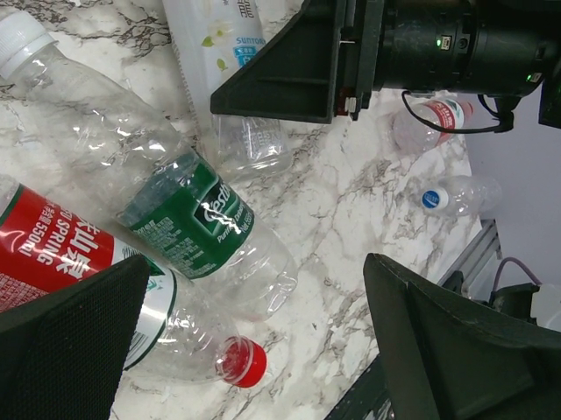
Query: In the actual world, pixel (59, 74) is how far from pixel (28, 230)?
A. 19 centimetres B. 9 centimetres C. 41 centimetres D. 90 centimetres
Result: B
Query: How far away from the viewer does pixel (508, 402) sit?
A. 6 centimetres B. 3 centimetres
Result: A
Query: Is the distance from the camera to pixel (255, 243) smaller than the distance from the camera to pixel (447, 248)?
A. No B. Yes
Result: B
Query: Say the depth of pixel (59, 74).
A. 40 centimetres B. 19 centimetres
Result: B
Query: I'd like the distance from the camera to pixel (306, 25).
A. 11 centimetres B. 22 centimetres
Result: B
